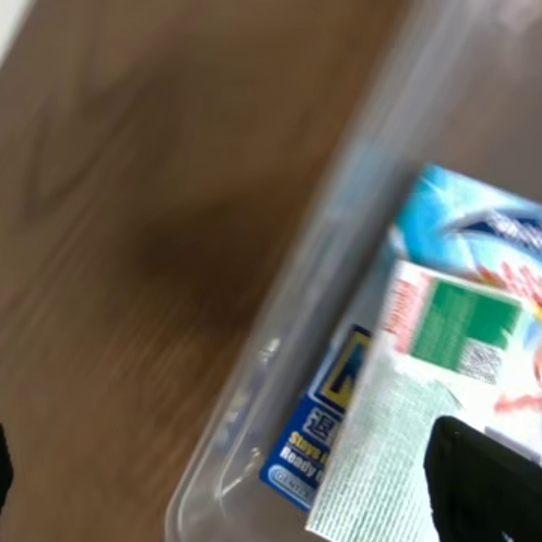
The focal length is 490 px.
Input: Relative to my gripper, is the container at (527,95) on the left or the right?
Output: Right
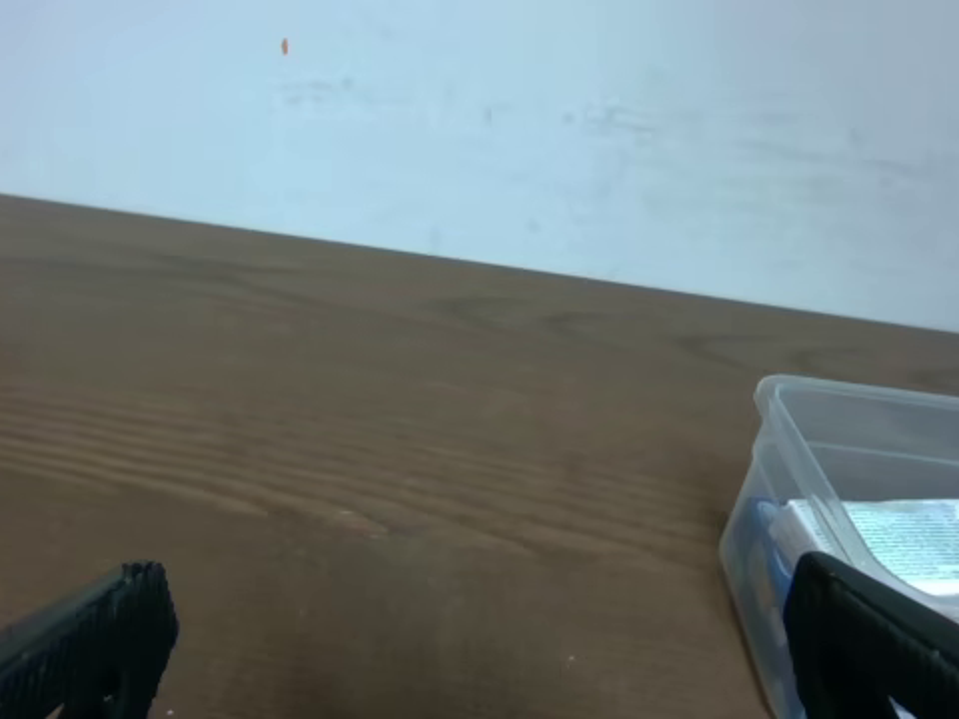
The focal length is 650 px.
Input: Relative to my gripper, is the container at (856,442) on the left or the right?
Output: Right
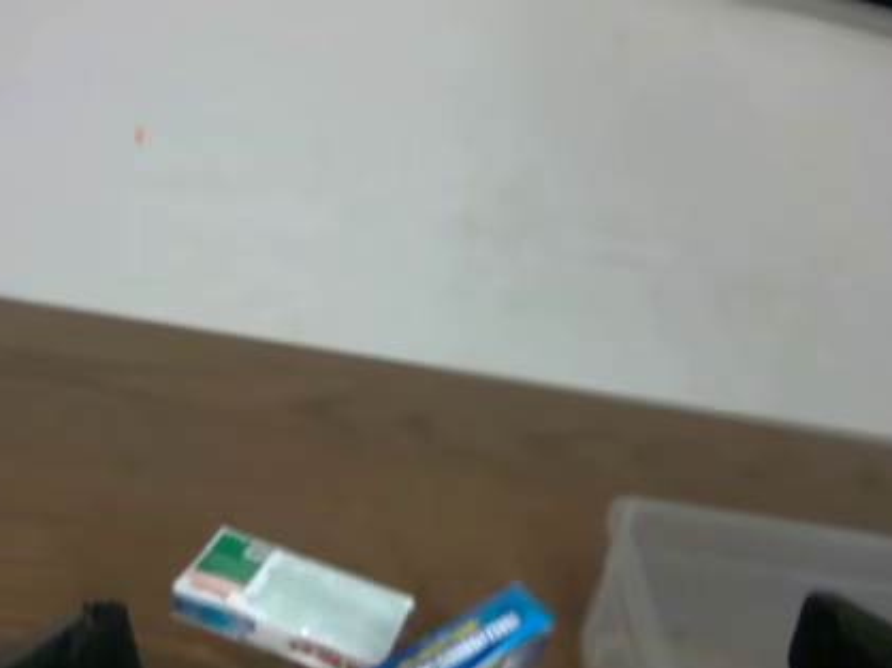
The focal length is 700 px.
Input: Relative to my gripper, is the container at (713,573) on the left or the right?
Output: Right
